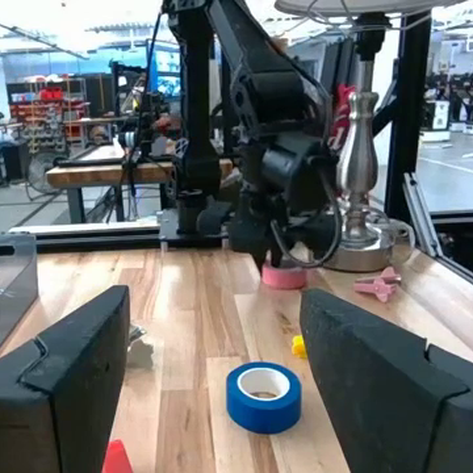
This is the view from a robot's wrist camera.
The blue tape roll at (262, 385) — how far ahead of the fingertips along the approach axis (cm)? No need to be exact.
22 cm

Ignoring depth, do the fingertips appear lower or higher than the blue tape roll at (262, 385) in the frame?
higher

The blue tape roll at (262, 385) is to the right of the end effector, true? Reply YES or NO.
YES

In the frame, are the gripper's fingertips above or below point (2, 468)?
above

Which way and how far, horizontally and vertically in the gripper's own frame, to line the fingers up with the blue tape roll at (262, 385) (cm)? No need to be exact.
6 cm to the right, 20 cm down

